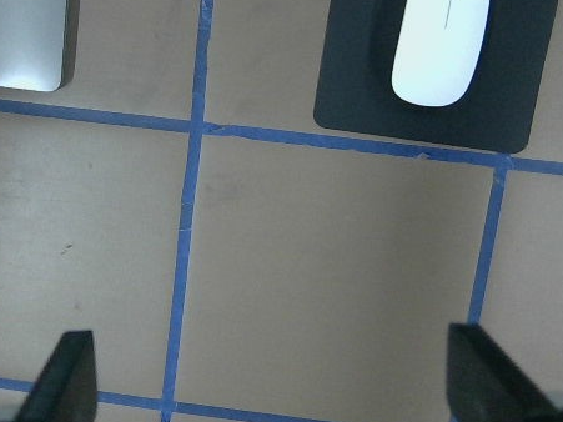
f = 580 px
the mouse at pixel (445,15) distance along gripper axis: 27cm
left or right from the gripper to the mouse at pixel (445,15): right
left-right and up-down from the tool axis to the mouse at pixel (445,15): right by 14cm; up by 11cm
